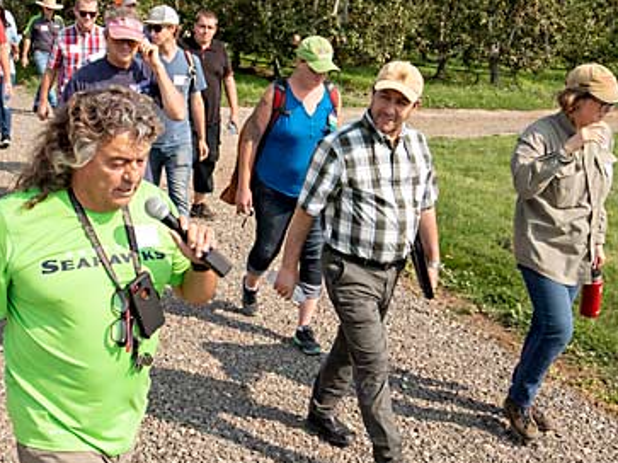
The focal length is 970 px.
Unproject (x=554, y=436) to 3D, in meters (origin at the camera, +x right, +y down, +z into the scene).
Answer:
(1.41, 1.18, 5.53)

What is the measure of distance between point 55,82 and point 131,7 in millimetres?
2729

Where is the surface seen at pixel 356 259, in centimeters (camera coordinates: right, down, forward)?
(22, 14, 462)

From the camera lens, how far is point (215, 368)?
611 centimetres

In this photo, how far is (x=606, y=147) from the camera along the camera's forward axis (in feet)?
17.1

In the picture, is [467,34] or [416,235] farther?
[467,34]

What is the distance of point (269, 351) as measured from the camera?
21.2ft

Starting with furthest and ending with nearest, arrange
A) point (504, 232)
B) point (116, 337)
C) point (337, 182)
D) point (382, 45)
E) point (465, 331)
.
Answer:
point (382, 45)
point (504, 232)
point (465, 331)
point (337, 182)
point (116, 337)

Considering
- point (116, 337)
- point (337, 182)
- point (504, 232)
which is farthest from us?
point (504, 232)

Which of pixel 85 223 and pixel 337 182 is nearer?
pixel 85 223

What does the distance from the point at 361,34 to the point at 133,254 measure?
1916 cm

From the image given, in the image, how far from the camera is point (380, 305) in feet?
15.3

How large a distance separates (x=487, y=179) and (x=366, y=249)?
885 cm

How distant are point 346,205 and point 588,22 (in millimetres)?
23318

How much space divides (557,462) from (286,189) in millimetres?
2439

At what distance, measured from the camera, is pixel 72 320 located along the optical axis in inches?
110

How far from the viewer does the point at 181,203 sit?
770 centimetres

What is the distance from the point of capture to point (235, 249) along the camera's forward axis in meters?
9.04

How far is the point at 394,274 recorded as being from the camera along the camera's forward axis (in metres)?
4.71

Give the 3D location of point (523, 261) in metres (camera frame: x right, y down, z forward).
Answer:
(1.15, 0.17, 5.24)

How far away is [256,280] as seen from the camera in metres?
7.02

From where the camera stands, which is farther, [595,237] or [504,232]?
[504,232]

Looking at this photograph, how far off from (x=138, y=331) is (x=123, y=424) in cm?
32
